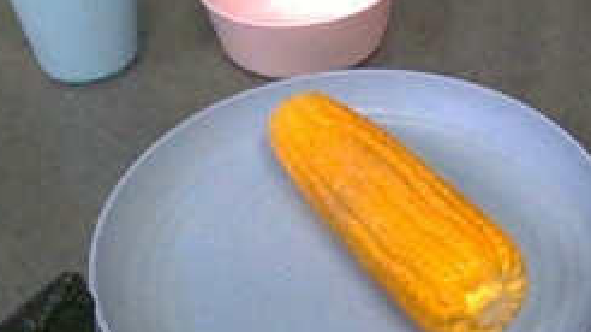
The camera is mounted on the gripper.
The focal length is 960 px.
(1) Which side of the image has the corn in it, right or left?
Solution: right
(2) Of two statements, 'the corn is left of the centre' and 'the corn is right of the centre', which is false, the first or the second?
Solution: the first
